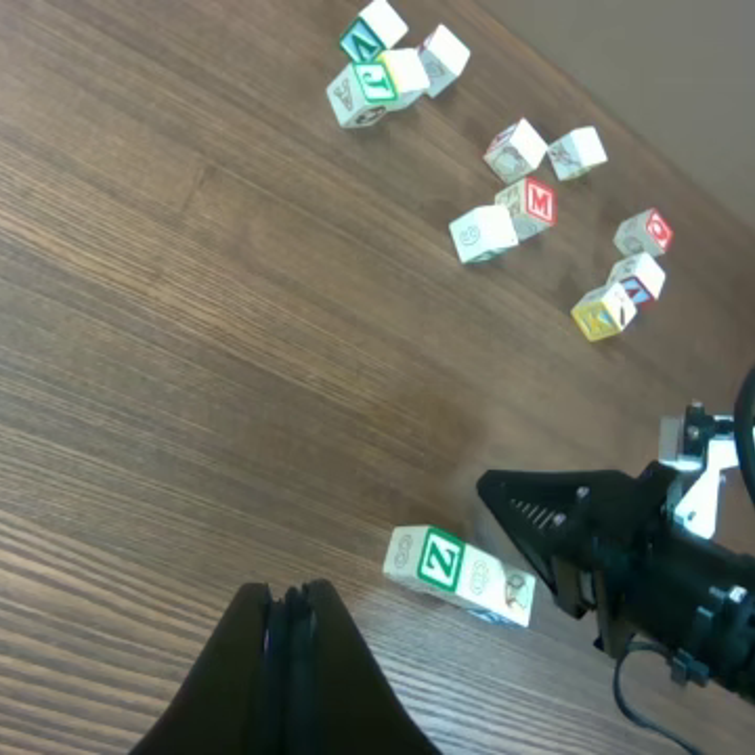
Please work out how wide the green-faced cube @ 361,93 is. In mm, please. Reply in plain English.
roughly 41 mm
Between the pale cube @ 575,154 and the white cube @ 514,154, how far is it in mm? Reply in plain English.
The distance is about 71 mm.
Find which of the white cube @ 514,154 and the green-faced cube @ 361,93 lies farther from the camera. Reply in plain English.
The white cube, I'd say.
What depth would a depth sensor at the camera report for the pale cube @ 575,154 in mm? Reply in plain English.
Roughly 531 mm from the viewpoint.
